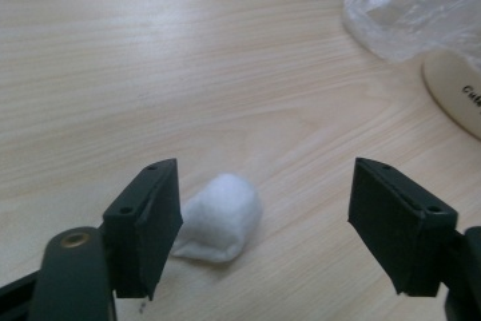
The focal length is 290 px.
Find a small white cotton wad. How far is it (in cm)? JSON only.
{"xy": [222, 216], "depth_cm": 12.2}
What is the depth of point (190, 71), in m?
0.199
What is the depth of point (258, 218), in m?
0.134
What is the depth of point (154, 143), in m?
0.164
